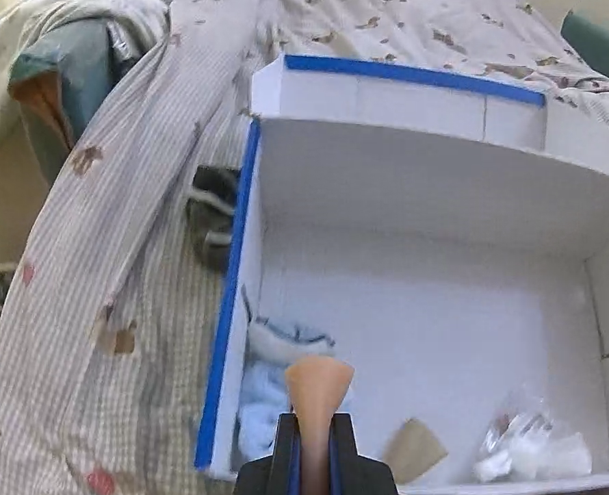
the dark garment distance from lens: 43 cm
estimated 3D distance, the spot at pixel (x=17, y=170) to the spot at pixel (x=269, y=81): 56 cm
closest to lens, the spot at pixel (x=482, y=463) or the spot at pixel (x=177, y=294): the spot at pixel (x=482, y=463)
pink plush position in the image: not in the image
